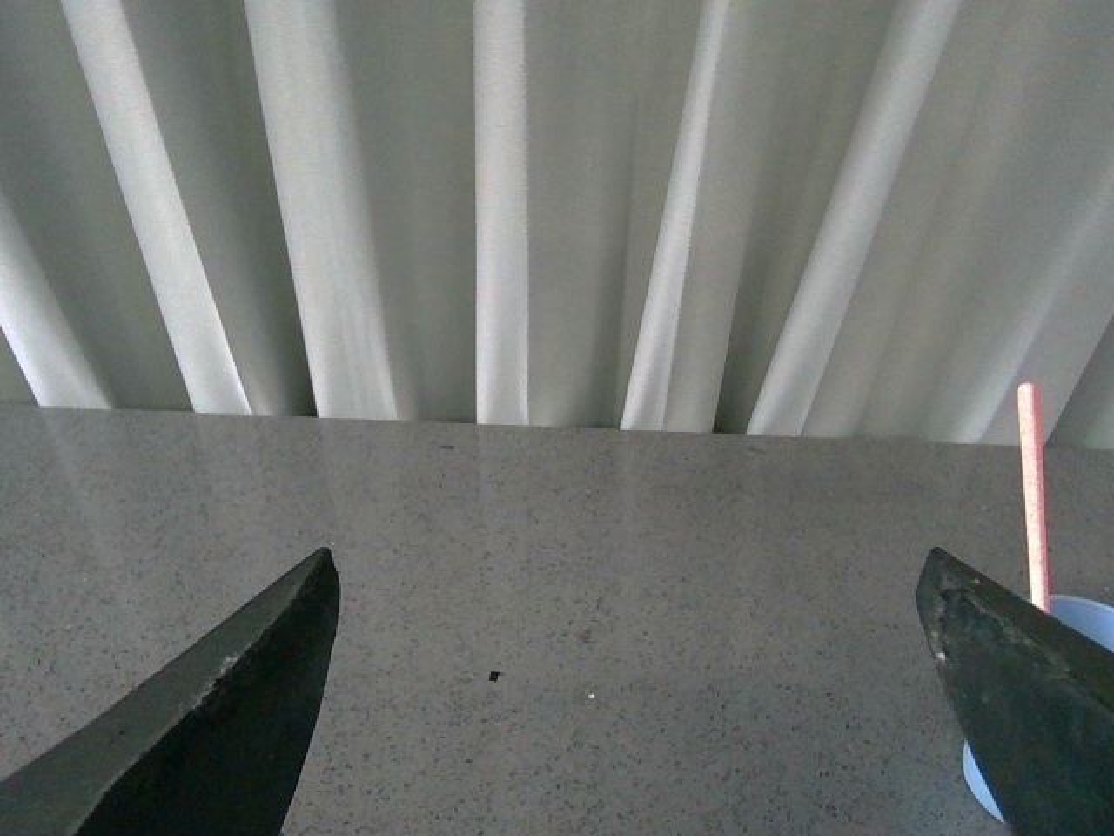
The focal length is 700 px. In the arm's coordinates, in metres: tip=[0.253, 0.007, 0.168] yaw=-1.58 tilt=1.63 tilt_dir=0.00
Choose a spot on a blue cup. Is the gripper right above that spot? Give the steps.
Blue cup: at (1088, 617)
Where the gripper would land: below the image
Offset right in the image: about 0.250 m
Offset up in the image: about 0.173 m
Image right, in the arm's axes = (cos(yaw), sin(yaw)) = (cos(-1.58), sin(-1.58)) = (-0.009, -1.000)
Image up, in the arm's axes = (-sin(yaw), cos(yaw)) = (1.000, -0.009)
Move = offset right * image right + offset up * image up = 0.250 * (-0.009, -1.000) + 0.173 * (1.000, -0.009) = (0.171, -0.252) m
New position = tip + move = (0.253, 0.007) + (0.171, -0.252) = (0.424, -0.245) m
Length of the move = sqrt(0.171^2 + (-0.252)^2) = 0.305 m
Lined up (within 0.02 m)? 0.305 >= 0.02, so no
